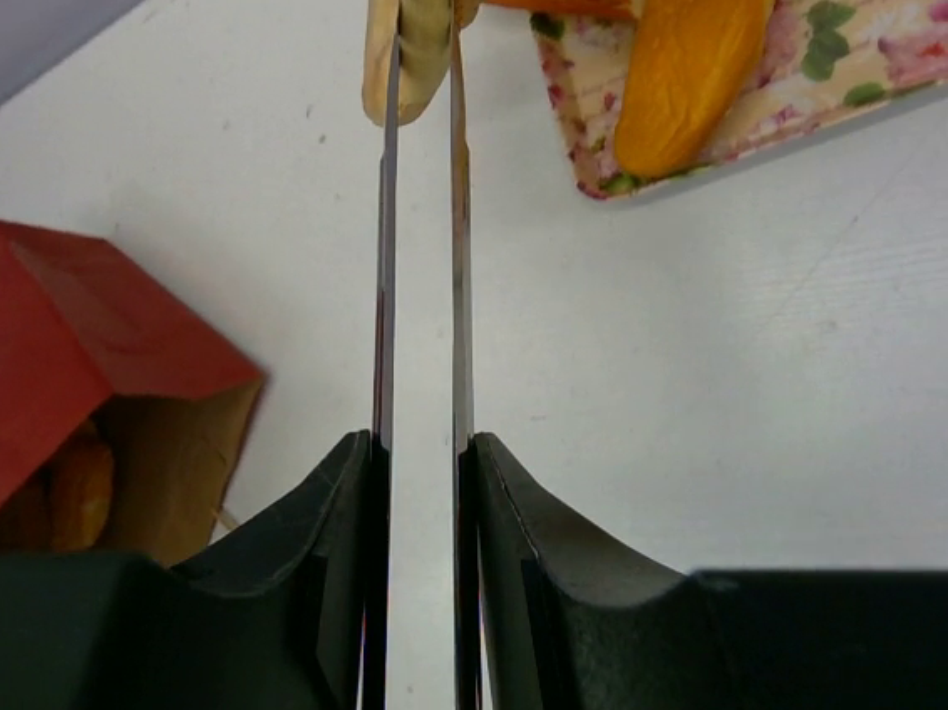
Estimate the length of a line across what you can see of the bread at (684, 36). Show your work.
Real span ≈ 5.8 cm
Opposite edges: (639, 24), (760, 58)
Span in the image = √((760 - 639)² + (58 - 24)²) = 126 px
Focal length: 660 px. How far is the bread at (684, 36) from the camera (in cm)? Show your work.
Distance from the camera = focal length × real span / span in the image = 660 × 5.8 / 126 = 30.4 cm
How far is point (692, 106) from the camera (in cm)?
30.1
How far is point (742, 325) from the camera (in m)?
0.320
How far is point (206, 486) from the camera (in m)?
0.518
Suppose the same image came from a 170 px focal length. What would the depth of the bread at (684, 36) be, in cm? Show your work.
Distance from the camera = focal length × real span / span in the image = 170 × 5.8 / 126 = 7.8 cm
